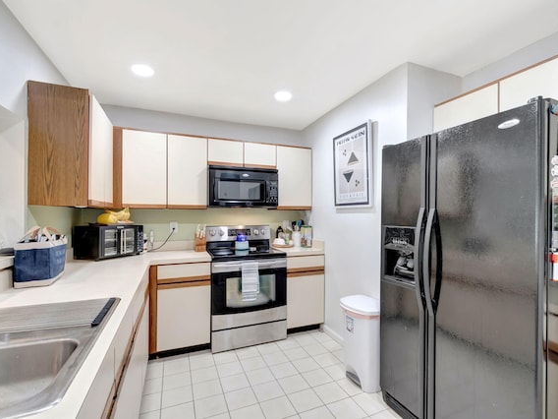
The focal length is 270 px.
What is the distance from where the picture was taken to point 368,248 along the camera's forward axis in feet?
7.51

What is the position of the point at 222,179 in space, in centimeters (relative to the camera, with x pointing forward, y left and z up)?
(290, 58, 31)

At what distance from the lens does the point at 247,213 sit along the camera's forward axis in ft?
11.1

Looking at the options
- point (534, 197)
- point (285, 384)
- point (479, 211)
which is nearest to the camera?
point (534, 197)

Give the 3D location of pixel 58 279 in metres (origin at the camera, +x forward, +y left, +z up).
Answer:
(1.73, 1.33, -0.42)

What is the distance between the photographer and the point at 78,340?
960 millimetres

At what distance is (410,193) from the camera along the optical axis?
1.67m

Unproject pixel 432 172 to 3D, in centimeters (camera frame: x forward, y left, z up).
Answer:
(151, -87, 21)

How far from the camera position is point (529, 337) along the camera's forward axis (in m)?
1.07

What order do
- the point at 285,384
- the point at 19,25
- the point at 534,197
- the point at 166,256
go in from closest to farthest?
the point at 534,197 → the point at 19,25 → the point at 285,384 → the point at 166,256

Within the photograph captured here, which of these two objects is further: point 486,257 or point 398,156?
point 398,156

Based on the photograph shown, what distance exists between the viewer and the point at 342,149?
264cm

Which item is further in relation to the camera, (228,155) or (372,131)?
(228,155)

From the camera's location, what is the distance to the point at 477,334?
4.12ft

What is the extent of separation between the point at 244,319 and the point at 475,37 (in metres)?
2.84

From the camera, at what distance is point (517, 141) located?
1.12 meters

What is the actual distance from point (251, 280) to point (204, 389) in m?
0.93

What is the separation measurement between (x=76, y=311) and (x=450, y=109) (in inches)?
97.6

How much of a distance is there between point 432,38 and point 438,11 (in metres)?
0.26

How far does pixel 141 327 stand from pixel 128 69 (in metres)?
1.89

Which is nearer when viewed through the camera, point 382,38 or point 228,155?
point 382,38

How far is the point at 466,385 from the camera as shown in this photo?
51.4 inches

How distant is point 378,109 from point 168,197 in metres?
2.14
